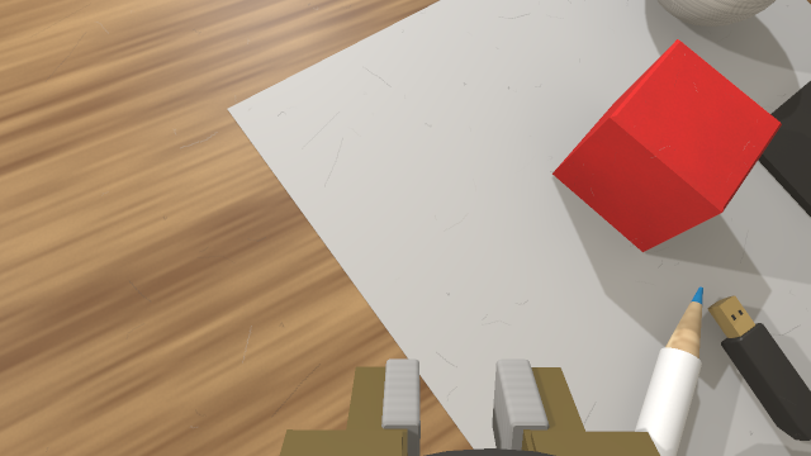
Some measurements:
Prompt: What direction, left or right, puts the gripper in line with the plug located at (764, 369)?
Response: right

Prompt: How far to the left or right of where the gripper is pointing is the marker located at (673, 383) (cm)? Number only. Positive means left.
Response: -7.1

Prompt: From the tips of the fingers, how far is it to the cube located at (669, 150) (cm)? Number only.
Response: 9.8

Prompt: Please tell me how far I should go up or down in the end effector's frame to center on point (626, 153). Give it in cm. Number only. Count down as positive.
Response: -4.0

